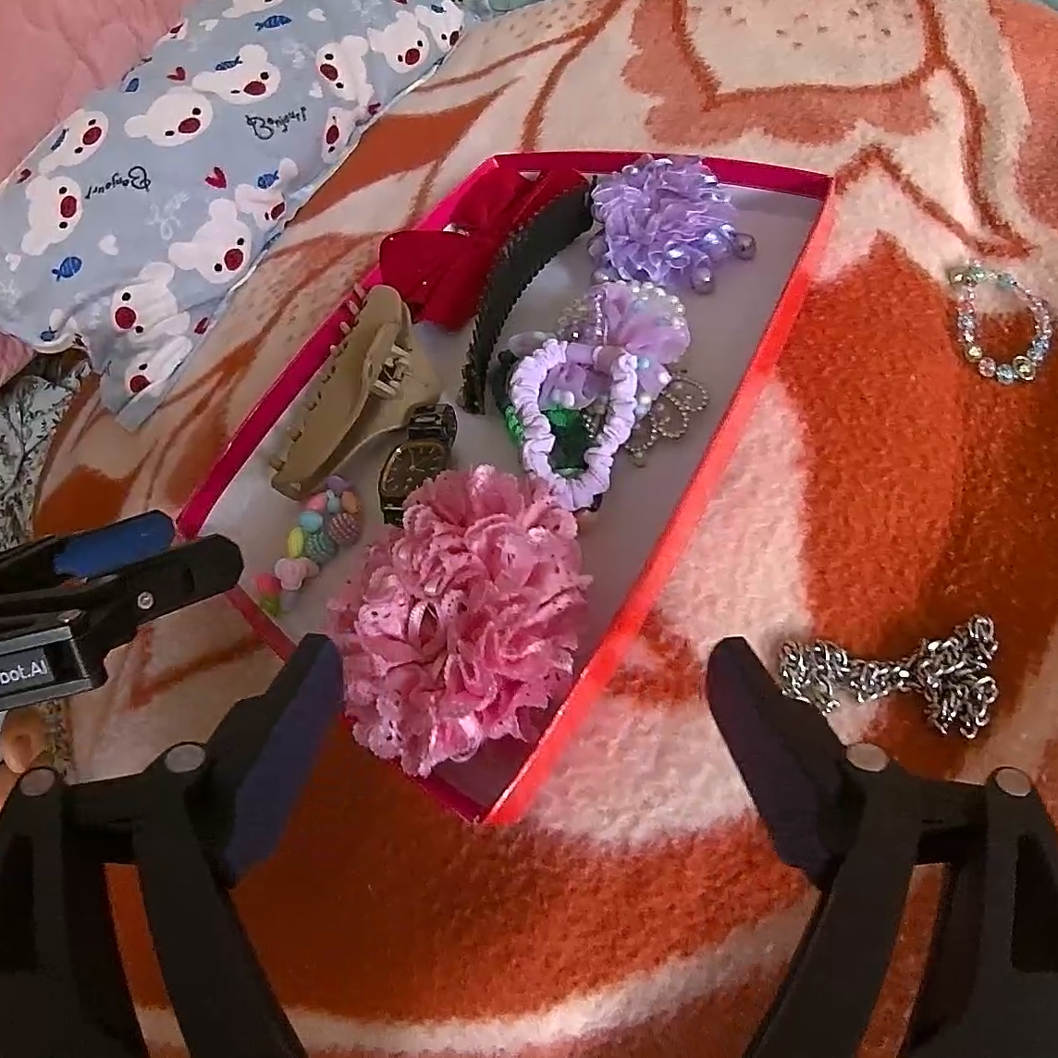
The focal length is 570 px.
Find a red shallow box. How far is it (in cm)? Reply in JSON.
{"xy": [633, 542], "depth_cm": 18.3}
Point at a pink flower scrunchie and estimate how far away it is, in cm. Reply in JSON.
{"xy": [459, 621], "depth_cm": 15.4}
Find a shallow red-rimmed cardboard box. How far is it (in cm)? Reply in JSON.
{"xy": [505, 801], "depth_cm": 13.1}
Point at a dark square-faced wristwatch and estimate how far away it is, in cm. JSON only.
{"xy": [423, 454], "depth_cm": 22.7}
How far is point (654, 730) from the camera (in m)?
0.154
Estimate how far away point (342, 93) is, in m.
0.416
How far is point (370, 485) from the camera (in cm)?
24.0
